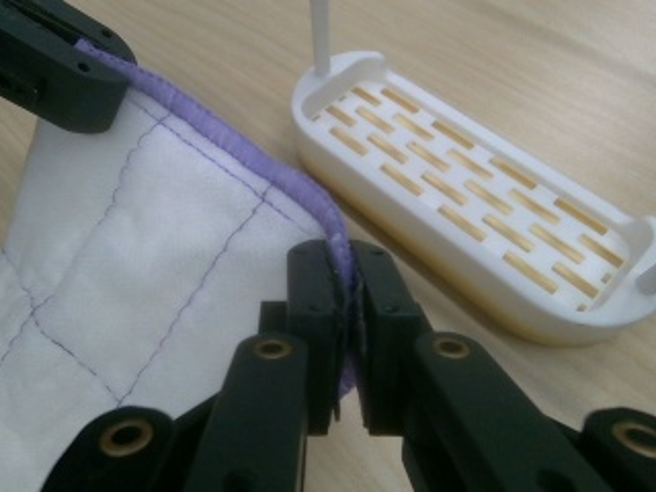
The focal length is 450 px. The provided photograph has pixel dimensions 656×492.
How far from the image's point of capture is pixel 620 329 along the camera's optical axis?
0.509 ft

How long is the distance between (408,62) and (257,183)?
18.5 centimetres

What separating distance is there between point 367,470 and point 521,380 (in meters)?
0.065

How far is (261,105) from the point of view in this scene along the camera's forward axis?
0.770 ft

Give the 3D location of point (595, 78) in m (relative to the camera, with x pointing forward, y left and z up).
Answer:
(0.245, -0.140, 0.088)

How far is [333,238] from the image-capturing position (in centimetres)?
9.4

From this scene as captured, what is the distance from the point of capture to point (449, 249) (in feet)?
0.560

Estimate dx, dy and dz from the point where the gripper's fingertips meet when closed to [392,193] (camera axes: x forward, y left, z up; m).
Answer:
(0.065, -0.025, 0.027)

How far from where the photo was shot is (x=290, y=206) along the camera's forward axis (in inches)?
3.87

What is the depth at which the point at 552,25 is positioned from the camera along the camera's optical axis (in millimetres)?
267

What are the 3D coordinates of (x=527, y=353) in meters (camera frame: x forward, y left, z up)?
(0.173, -0.075, -0.040)

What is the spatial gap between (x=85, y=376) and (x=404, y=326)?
5.28 inches

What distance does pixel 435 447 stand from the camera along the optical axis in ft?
0.211

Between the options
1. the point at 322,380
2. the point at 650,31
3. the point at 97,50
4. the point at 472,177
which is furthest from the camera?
the point at 650,31

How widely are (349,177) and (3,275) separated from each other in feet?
0.494

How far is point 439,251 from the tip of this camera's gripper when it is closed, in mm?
76

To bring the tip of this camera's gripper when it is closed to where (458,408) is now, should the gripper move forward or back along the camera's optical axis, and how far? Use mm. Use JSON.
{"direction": "back", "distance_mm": 57}

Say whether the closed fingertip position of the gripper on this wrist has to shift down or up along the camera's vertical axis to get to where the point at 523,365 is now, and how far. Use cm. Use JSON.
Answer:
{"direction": "down", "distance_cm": 3.8}

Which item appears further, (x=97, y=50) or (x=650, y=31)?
(x=650, y=31)

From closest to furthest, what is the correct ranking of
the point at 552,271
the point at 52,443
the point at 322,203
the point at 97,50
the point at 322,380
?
1. the point at 322,380
2. the point at 322,203
3. the point at 97,50
4. the point at 52,443
5. the point at 552,271

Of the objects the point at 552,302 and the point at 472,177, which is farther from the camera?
the point at 472,177

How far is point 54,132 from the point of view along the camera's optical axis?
14.3 centimetres

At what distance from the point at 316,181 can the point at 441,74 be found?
0.099 meters

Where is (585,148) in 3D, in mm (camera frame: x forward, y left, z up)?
(222, -122, 47)

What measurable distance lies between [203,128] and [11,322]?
129mm

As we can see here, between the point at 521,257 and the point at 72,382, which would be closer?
the point at 72,382

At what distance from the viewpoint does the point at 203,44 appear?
259mm
